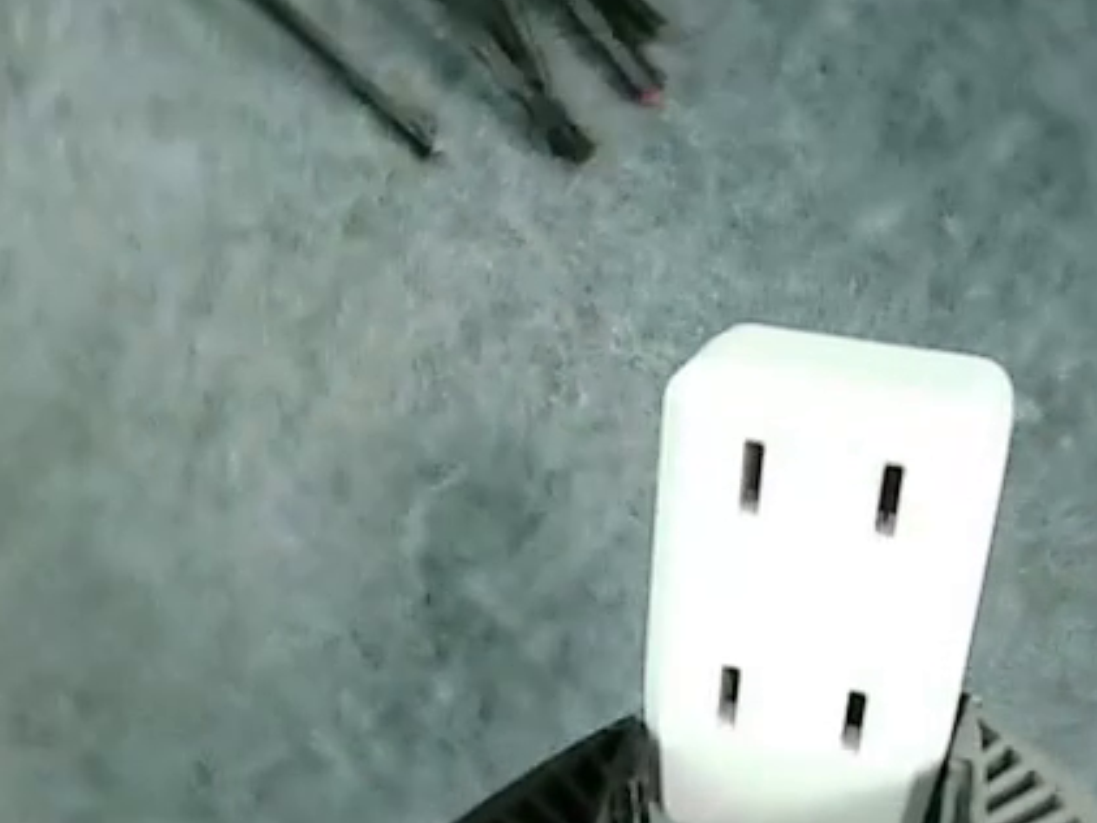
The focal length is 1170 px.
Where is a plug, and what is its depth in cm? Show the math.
Pixel: (829, 464)
Endpoints: (650, 586), (973, 632)
Apparent span = √((973 - 650)² + (632 - 586)²) = 326 px
True span ≈ 3.2 cm
Depth = focal length × true span / apparent span = 1170 × 3.2 / 326 = 11.5 cm
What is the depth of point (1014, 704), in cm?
20.9
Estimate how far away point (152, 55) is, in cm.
19.9
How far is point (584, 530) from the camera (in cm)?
21.1
